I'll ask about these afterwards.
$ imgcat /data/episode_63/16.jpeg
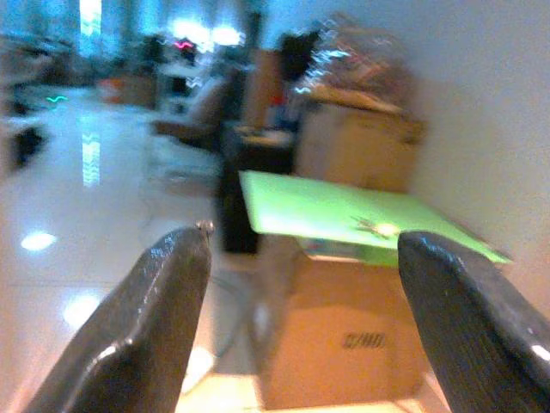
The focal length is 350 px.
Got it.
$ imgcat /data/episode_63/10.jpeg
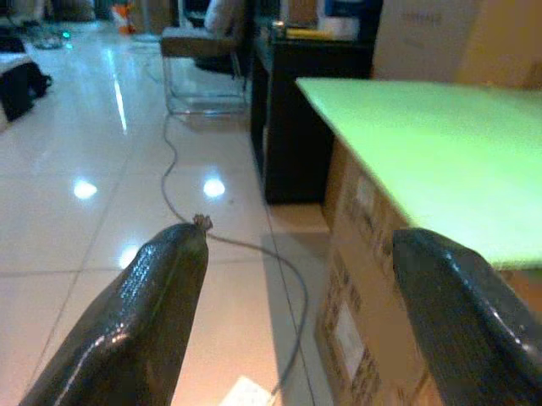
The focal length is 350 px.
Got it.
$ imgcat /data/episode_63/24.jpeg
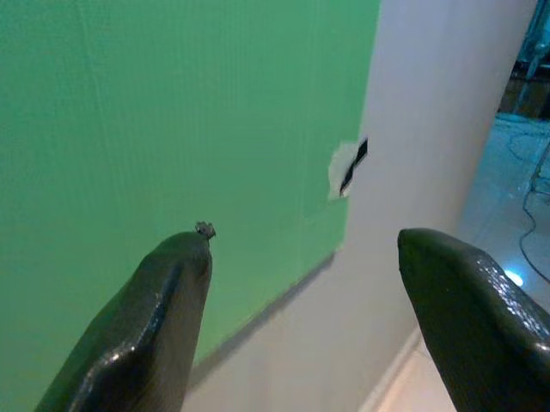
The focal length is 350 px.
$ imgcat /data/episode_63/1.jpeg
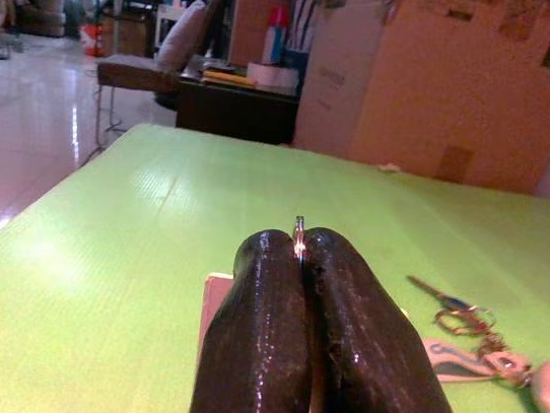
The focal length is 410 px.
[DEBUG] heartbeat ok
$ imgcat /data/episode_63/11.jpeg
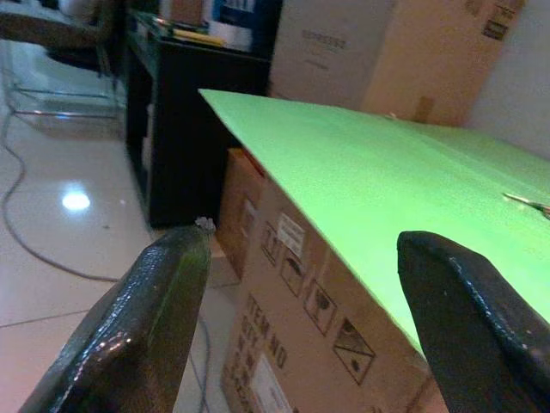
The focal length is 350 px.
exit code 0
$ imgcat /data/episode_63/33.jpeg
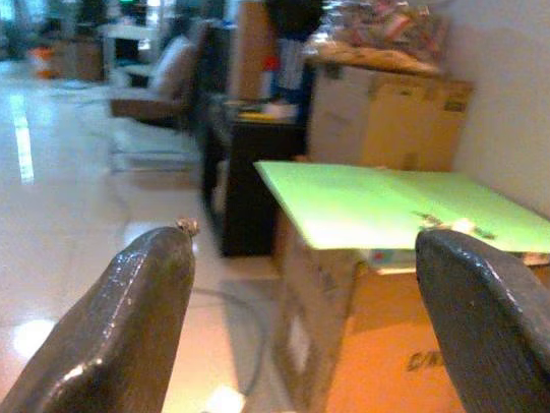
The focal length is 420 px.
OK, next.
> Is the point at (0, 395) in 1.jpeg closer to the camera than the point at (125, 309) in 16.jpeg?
Nope.
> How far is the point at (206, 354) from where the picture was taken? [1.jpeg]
Approximately 62 millimeters.
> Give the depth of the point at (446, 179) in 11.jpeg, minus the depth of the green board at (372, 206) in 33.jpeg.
-488 millimeters.
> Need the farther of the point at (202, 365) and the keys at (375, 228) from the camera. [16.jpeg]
The point at (202, 365).
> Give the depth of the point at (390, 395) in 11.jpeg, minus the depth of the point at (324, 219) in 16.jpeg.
-572 millimeters.
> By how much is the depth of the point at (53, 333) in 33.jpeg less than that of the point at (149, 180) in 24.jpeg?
71 millimeters.
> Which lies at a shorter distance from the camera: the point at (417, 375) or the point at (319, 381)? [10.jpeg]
The point at (417, 375).
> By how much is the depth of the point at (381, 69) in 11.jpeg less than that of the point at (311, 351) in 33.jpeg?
354 millimeters.
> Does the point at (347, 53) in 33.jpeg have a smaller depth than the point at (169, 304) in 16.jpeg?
Nope.
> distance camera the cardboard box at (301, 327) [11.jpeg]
Approximately 443 millimeters.
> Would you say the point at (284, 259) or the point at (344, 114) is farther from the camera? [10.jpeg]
The point at (284, 259).
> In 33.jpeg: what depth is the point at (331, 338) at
Approximately 867 millimeters.
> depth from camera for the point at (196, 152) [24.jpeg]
Approximately 147 millimeters.
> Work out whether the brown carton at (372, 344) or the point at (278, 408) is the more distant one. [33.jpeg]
The point at (278, 408).
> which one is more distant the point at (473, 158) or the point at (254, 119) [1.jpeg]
The point at (254, 119).
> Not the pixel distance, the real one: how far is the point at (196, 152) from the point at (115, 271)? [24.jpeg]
Approximately 58 millimeters.
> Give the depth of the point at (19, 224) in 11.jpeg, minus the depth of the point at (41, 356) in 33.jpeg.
878 millimeters.
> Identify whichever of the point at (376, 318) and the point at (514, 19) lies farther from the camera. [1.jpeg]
The point at (514, 19).
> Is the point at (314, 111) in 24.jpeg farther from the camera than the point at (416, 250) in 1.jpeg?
Nope.
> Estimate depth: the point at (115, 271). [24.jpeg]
Approximately 136 millimeters.
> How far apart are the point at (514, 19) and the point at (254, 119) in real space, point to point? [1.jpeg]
Approximately 536 millimeters.
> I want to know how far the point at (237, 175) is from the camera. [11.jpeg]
Approximately 946 millimeters.
